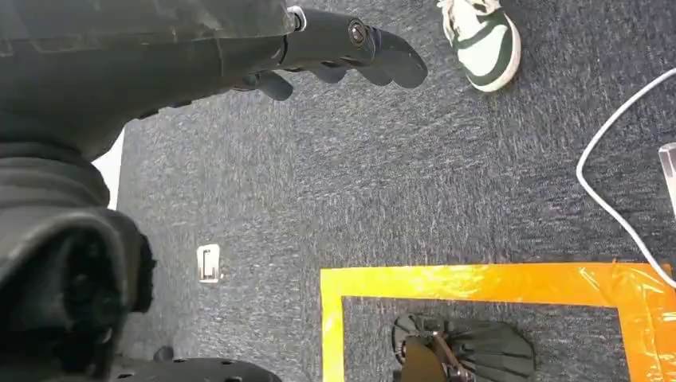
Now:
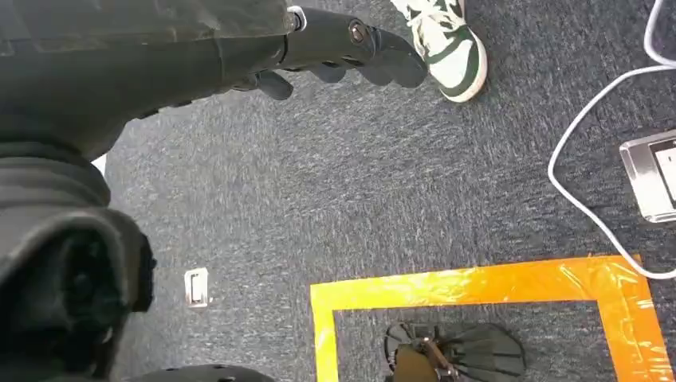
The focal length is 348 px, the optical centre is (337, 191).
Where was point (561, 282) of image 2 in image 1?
[581, 286]
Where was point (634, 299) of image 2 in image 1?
[658, 310]
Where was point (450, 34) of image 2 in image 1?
[484, 18]
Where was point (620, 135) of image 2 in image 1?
[661, 136]
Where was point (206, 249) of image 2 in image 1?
[219, 226]
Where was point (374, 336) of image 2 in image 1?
[381, 324]
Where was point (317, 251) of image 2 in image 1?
[329, 236]
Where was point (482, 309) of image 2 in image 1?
[495, 307]
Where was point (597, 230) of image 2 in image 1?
[625, 235]
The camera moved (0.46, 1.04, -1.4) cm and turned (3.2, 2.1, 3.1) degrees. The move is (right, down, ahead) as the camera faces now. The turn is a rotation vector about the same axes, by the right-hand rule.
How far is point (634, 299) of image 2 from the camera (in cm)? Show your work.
Same point in image 1: (658, 310)
Lens distortion: small
Without the rotation = (658, 310) rotated by (-3.2, -2.1, -3.1) degrees = (647, 311)
Shift in x = 647 - 634 = 13 px
Pixels from centre = 647 - 337 = 310 px
Depth = (focal length · move right - pixels from centre · move ahead) / shift = (348 · 0.46 - 310 · (-1.4)) / 13 = (160.08 - (-434)) / 13 = 594.08 / 13 = 45.7 cm
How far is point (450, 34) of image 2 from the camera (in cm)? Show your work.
Same point in image 1: (484, 18)
Lens distortion: small
Without the rotation = (484, 18) rotated by (-3.2, -2.1, -3.1) degrees = (457, 37)
Shift in x = 457 - 450 = 7 px, too small to triangulate
Depth ≈ 57.5 cm
